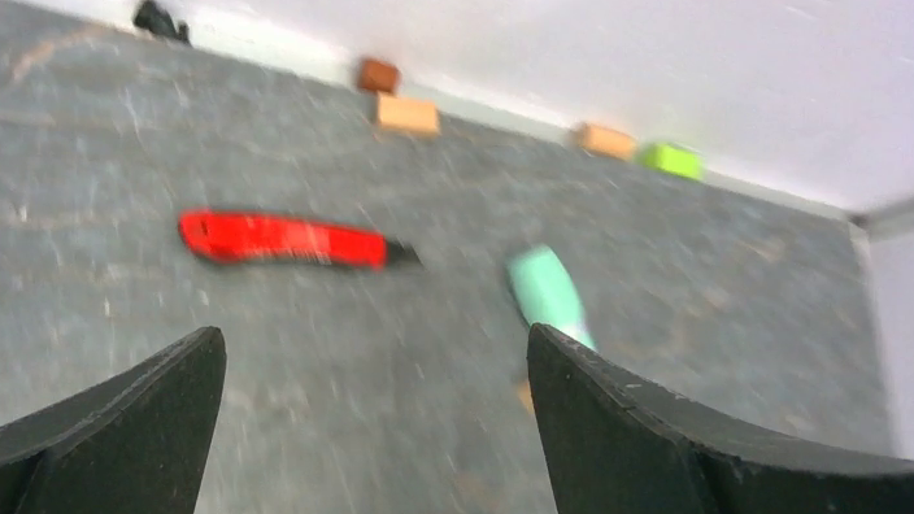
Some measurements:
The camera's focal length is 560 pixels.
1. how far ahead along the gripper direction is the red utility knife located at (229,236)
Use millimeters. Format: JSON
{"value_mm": 172}
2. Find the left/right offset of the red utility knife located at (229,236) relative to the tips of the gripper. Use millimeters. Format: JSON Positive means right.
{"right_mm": -97}
